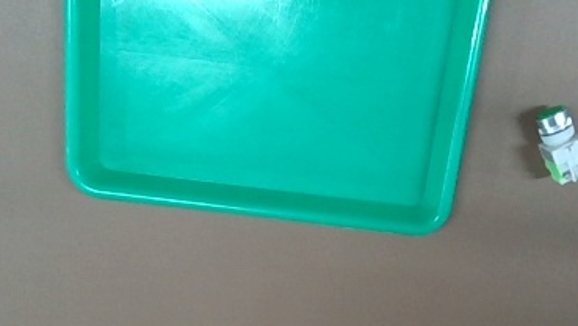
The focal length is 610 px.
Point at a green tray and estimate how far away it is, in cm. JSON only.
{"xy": [273, 57], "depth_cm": 51.7}
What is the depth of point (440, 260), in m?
0.580
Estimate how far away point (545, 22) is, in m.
0.513
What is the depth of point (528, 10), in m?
0.509
